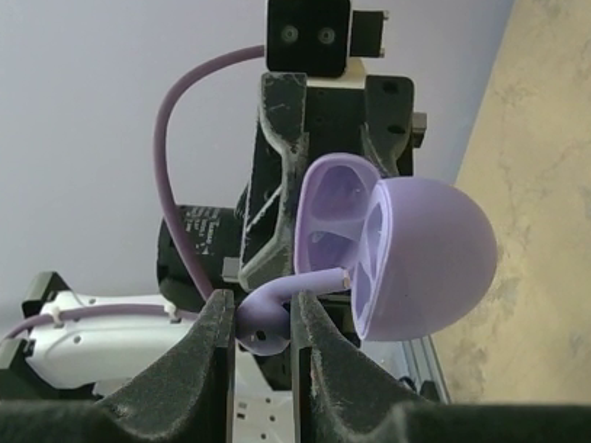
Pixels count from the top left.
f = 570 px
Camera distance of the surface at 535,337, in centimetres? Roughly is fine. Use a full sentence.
From where the picture was taken, the surface at 535,337 is about 44 centimetres away.
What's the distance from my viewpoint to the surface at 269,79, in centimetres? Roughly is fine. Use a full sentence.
From where the picture was taken, the surface at 269,79 is about 26 centimetres away.
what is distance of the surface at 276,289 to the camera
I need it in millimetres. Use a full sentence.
Seen from the camera, the surface at 276,289 lies at a depth of 149 millimetres.
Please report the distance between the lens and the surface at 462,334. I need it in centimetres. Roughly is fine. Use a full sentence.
The surface at 462,334 appears at a camera distance of 59 centimetres.
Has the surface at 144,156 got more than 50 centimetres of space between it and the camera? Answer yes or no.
yes
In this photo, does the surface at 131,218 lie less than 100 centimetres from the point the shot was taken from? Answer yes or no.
yes
